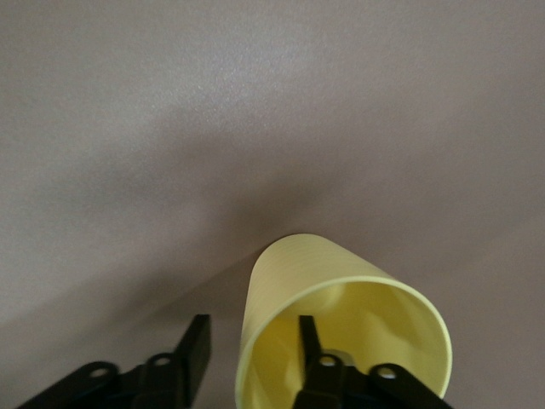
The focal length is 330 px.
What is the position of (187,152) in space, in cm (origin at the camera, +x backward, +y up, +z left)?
(-16.3, 2.8, 4.3)

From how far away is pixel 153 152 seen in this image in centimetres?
16.1

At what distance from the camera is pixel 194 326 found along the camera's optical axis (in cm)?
14.6

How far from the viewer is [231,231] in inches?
6.96

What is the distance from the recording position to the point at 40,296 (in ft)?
0.557

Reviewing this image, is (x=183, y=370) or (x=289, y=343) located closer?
(x=183, y=370)

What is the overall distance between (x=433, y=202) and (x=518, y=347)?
0.131 meters

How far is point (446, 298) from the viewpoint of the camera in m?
0.206

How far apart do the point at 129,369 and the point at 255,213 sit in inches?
4.56

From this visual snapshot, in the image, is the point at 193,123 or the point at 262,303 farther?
the point at 193,123

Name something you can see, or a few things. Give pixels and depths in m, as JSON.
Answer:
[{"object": "cup", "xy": [289, 273], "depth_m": 0.132}]

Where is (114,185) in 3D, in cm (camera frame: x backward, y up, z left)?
(-16.2, 1.1, 7.9)

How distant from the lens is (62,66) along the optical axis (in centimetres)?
14.6

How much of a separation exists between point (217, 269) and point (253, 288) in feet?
0.108

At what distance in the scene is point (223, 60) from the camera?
6.10 inches

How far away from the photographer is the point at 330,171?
0.176 metres

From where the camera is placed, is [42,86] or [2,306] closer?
[42,86]

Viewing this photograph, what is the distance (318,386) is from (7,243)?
0.533 feet
